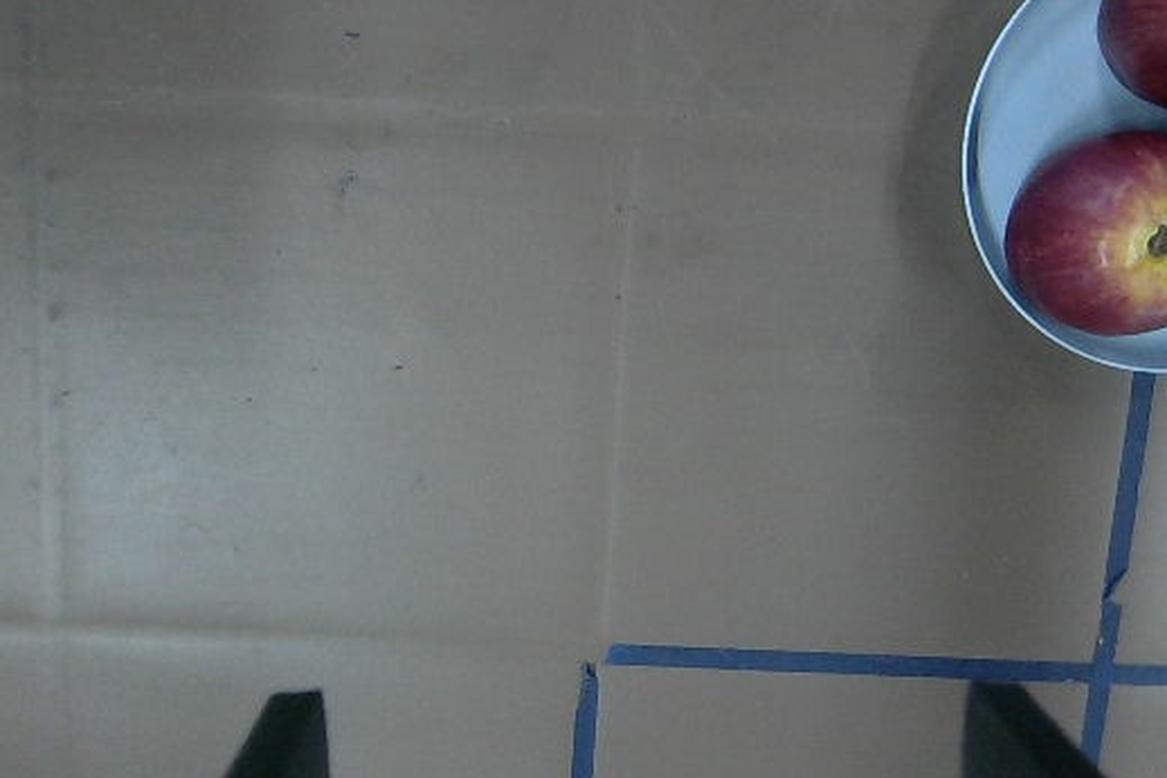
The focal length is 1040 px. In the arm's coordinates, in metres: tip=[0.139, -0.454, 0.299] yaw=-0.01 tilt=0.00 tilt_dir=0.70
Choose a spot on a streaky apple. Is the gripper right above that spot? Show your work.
Streaky apple: pixel (1120, 239)
Spot straight below the gripper: (591, 404)
Offset right in the image ≈ 0.195 m
Offset up in the image ≈ 0.069 m
Image right, in the arm's axes = (cos(yaw), sin(yaw)) = (cos(-0.01), sin(-0.01)) = (1.000, -0.010)
Image up, in the arm's axes = (-sin(yaw), cos(yaw)) = (0.010, 1.000)
Move = offset right × image right + offset up × image up = 0.195 × (1.000, -0.010) + 0.069 × (0.010, 1.000) = (0.196, 0.067) m
Target = tip + move = (0.139, -0.454) + (0.196, 0.067) = (0.335, -0.387) m
Distance to move = √(0.196² + 0.067²) = 0.207 m
Lined up (within 0.02 m)? 0.207 ≥ 0.02, so no
